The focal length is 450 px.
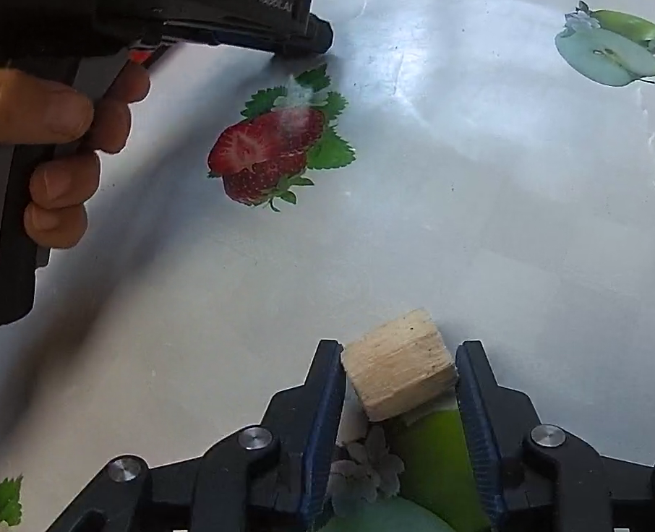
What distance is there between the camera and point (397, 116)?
189 mm

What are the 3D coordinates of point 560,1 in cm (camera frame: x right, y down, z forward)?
(14.0, -16.6, 21.4)

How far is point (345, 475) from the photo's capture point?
0.120m

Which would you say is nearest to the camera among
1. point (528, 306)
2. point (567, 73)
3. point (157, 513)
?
point (157, 513)

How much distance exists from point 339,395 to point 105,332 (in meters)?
0.115

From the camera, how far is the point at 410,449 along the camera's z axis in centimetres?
11.9

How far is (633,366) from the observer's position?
110 mm

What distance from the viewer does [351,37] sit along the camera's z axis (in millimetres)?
235

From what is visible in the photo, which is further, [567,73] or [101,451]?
[567,73]

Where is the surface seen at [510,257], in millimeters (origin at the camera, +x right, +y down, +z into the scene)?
(61, -2, 140)

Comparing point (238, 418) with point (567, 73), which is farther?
point (567, 73)

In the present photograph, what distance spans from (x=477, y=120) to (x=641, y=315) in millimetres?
106

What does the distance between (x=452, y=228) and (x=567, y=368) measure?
6.3 centimetres

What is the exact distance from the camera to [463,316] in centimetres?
13.5

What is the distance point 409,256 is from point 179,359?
3.56 inches

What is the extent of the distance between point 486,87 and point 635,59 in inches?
3.60

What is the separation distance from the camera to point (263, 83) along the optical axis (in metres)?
0.230

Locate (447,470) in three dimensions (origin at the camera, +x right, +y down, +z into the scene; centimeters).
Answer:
(3.2, 5.8, 11.3)

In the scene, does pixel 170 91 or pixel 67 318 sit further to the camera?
pixel 170 91

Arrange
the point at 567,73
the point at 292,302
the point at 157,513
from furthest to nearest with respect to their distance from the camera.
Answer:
the point at 567,73 → the point at 292,302 → the point at 157,513

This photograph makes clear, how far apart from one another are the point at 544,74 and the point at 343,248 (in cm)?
13.1

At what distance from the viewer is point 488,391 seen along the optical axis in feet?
0.304

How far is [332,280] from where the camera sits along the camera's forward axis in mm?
154
